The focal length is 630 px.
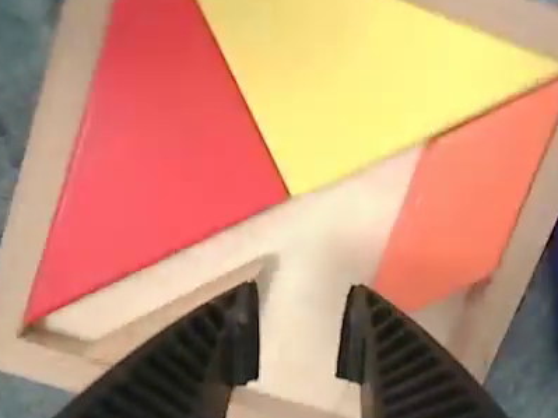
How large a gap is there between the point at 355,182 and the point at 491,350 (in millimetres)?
56

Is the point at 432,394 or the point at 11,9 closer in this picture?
the point at 432,394

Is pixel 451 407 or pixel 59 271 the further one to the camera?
pixel 59 271

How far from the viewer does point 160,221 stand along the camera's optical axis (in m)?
0.147

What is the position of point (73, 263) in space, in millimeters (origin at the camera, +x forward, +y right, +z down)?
(148, -48, 13)

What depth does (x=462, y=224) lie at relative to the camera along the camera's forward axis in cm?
15.1

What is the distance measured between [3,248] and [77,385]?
3.8 centimetres

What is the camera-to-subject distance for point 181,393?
0.315 ft

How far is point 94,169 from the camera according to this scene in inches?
5.65

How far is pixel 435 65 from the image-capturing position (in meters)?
0.142

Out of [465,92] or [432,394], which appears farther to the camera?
[465,92]

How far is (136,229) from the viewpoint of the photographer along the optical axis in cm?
14.7

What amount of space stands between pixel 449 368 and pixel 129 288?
83 millimetres

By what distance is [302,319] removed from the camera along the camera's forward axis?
16.0 cm

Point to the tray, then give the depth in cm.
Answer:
(55, 127), 14.1 cm

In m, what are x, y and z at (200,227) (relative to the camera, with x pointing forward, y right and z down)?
(0.148, -0.018, 0.004)

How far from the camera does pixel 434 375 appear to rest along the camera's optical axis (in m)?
0.101

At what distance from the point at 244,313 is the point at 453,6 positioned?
8.2 cm
